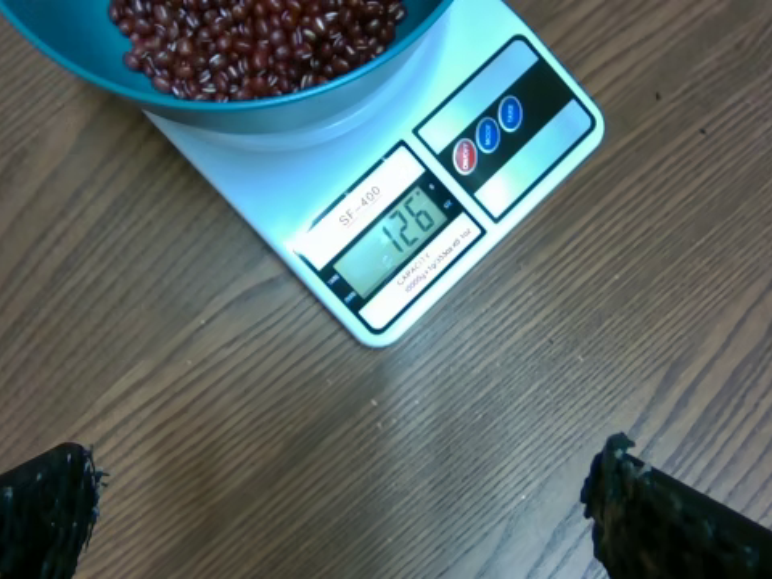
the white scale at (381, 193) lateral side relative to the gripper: right
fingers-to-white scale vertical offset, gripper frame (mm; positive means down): -10
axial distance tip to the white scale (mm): 152
